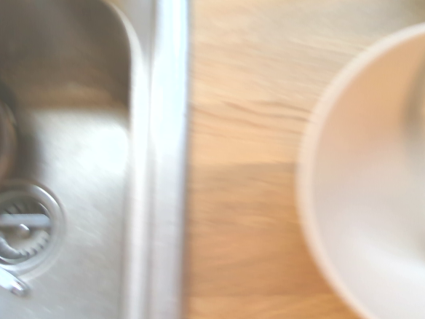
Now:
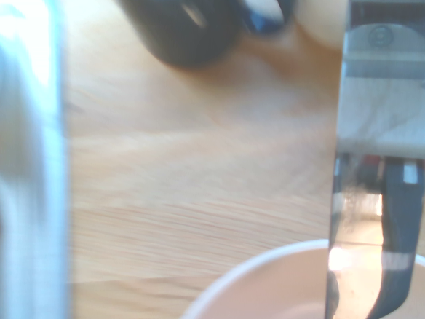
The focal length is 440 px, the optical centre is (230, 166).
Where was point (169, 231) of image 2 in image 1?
[278, 61]
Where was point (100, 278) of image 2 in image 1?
[217, 100]
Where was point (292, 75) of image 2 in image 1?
out of view
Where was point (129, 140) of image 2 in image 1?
out of view
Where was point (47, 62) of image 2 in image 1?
out of view
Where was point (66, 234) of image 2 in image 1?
[185, 60]
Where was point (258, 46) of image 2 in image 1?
out of view
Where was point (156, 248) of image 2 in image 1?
[266, 76]
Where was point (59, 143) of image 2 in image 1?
out of view
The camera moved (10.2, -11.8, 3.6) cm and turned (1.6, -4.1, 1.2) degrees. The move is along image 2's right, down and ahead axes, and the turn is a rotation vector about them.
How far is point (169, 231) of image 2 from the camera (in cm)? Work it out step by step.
In image 1: (278, 61)
Lens distortion: small
Corrected for the turn = (278, 61) rotated by (-1.6, 4.1, -1.2) degrees = (308, 72)
Parallax in y = 72 - 231 = -159 px
Pixels from centre = 72 - 166 = -94 px
Depth = (focal length * move down - pixels from centre * move ahead) / parallax = (440 * (-11.8) - (-94) * 3.6) / (-159) = (-5192 - (-338.4)) / (-159) = -4853.6 / (-159) = 30.5 cm
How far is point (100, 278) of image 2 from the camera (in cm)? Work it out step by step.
In image 1: (217, 100)
Lens distortion: small
Corrected for the turn = (217, 100) rotated by (-1.6, 4.1, -1.2) degrees = (247, 112)
Parallax in y = 112 - 278 = -166 px
Pixels from centre = 112 - 166 = -54 px
Depth = (focal length * move down - pixels from centre * move ahead) / parallax = (440 * (-11.8) - (-54) * 3.6) / (-166) = (-5192 - (-194.4)) / (-166) = -4997.6 / (-166) = 30.1 cm
